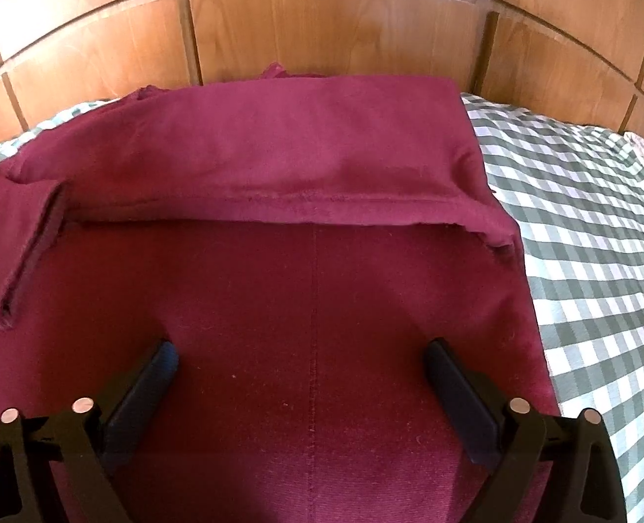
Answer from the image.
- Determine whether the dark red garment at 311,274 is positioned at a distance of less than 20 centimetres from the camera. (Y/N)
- Y
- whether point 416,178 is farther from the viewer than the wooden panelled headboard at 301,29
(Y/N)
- N
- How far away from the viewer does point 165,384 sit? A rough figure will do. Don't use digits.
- Eight centimetres
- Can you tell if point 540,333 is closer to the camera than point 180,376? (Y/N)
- N
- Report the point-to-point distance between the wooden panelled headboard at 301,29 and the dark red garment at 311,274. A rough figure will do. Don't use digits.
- Thirty-three centimetres
